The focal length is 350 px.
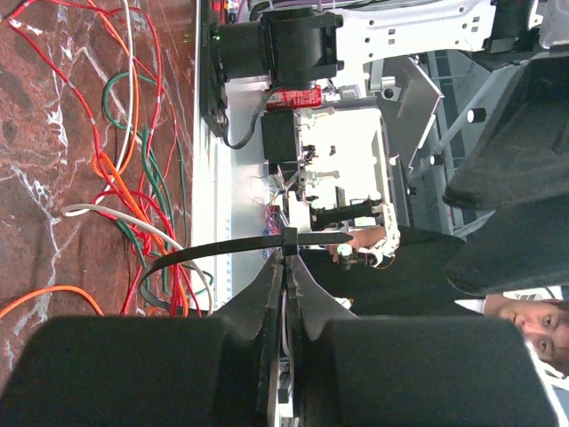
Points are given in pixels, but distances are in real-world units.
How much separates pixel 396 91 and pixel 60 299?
873 millimetres

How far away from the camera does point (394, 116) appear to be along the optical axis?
900 millimetres

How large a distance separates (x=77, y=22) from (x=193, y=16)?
22.2 centimetres

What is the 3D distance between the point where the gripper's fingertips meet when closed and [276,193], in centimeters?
73.5

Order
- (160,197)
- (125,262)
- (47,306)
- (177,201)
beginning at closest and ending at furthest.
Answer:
(47,306), (125,262), (160,197), (177,201)

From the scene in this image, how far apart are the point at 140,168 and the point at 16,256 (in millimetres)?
117

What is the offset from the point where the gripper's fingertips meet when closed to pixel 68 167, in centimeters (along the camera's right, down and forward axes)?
(-10.1, -4.1, 2.1)

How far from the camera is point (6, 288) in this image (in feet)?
0.43

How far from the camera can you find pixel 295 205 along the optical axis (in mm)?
1132

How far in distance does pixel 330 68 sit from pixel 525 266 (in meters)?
0.34

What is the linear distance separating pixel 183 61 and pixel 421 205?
13.691 feet

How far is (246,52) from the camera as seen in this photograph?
0.40m

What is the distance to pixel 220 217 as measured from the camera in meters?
0.42

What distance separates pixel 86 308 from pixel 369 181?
3583mm

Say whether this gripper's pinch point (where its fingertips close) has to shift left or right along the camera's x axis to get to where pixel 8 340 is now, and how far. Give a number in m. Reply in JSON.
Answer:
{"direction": "left", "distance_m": 0.100}

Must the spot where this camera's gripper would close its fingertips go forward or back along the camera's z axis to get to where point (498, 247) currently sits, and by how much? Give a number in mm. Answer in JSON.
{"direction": "back", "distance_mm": 36}

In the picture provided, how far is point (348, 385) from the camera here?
30mm

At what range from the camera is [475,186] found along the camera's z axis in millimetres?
115

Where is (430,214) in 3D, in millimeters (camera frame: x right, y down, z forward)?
(1707, 2, 4078)

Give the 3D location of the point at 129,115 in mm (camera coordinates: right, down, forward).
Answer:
(-102, -65, 226)

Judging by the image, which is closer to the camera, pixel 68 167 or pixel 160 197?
pixel 68 167

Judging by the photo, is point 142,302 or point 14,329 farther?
point 142,302

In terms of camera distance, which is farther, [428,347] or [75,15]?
[75,15]

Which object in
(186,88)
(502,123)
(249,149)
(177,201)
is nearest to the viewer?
(502,123)

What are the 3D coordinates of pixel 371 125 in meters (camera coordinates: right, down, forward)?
(0.869, -0.901, 3.527)

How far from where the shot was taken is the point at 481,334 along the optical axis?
0.03 m

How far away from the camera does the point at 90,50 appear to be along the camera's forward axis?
0.636 feet
